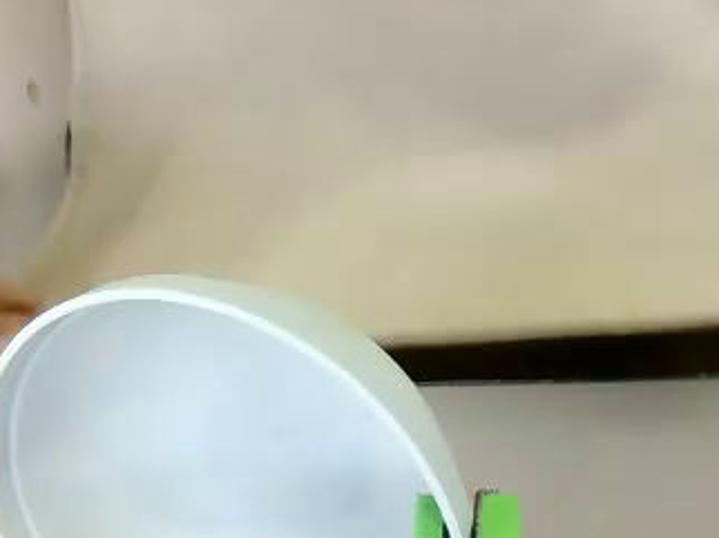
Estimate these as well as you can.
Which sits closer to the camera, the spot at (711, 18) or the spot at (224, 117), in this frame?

The spot at (711, 18)

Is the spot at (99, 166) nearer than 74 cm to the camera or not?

Yes

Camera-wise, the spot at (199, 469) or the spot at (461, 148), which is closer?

The spot at (199, 469)

